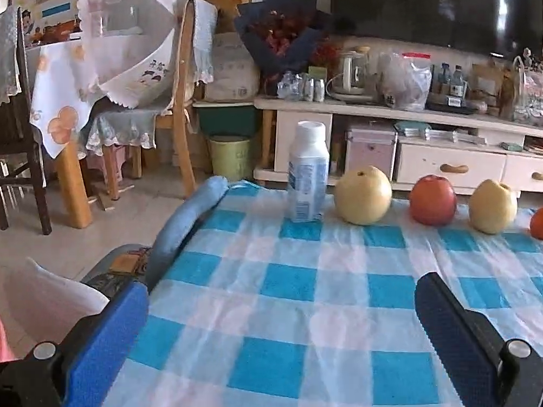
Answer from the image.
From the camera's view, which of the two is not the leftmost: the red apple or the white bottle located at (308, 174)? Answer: The red apple
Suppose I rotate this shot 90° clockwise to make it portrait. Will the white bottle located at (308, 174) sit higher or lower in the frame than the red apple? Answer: Higher
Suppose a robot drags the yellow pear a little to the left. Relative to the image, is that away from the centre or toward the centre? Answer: Toward the centre
